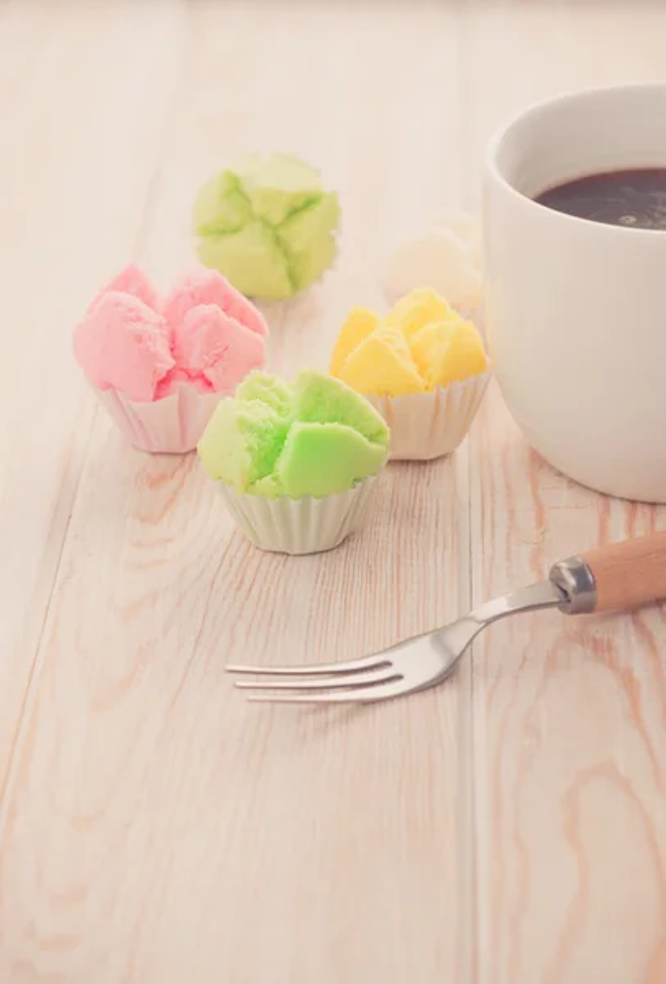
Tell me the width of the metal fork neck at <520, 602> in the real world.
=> 4 millimetres
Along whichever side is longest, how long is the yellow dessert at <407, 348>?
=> 35 millimetres
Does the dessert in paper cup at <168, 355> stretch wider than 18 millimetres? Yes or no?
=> yes
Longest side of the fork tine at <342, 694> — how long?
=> 35 millimetres
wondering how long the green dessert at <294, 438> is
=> 42 millimetres
